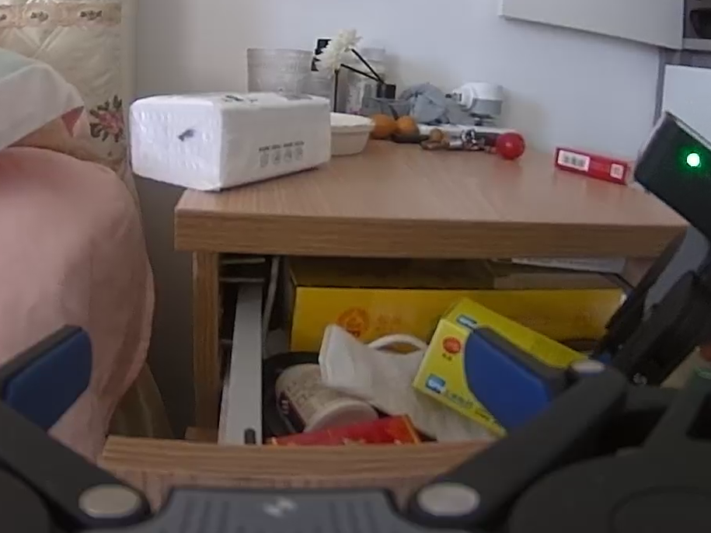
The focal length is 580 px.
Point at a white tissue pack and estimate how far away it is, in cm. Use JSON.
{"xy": [195, 141], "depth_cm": 36.5}
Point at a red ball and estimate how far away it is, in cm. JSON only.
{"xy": [510, 145], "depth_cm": 56.4}
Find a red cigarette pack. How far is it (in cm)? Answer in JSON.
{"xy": [614, 169], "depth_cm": 47.8}
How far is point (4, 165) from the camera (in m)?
0.428
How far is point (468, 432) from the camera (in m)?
0.315
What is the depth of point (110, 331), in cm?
42.7
